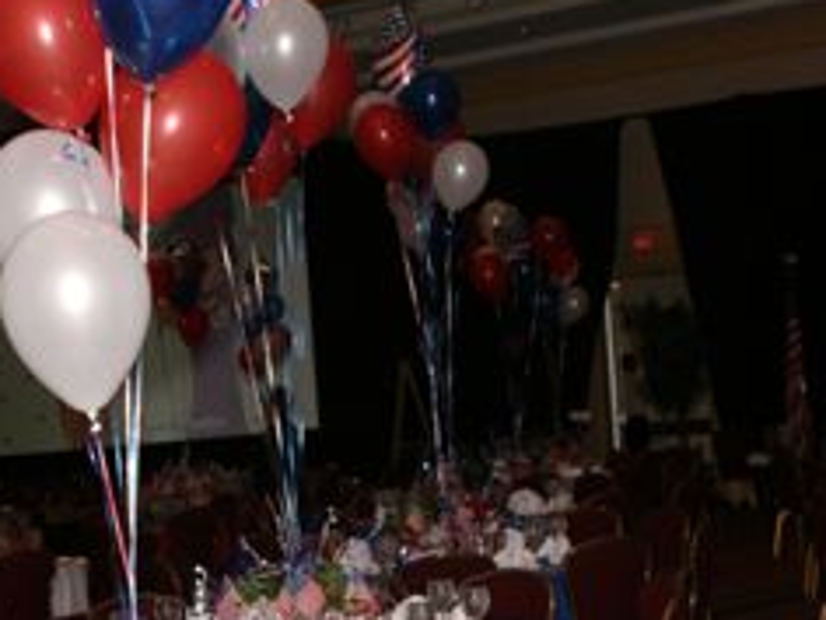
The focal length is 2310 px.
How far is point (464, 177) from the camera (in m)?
10.844
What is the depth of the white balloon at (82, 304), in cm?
434.4
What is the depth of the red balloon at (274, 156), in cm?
761.7
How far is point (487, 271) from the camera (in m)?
14.633
